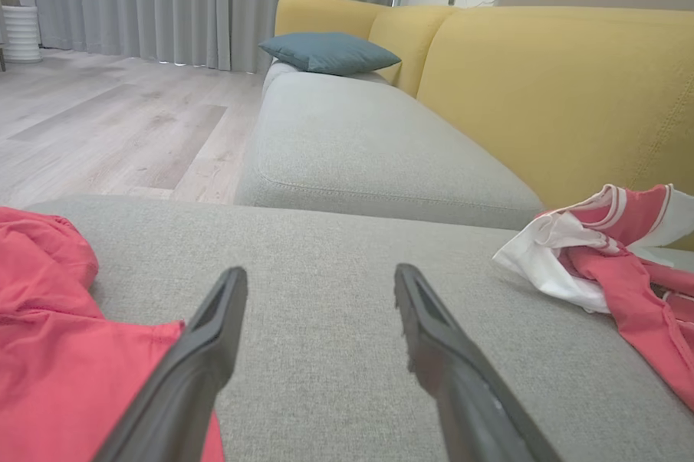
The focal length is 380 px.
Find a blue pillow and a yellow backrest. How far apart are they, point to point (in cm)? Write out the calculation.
Blue pillow: at (320, 53), depth ~ 151.6 cm
Yellow backrest: at (592, 93), depth ~ 64.6 cm
Difference in the image plane ~ 70.2 cm
Depth difference = 151.6 - 64.6 = 87.0 cm
Distance = sqrt(difference in the image plane**2 + depth difference**2) = sqrt(70.2**2 + 87.0**2) = 111.8 cm
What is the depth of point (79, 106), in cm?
188.4
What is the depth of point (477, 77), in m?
1.055
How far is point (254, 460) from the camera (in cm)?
18.4
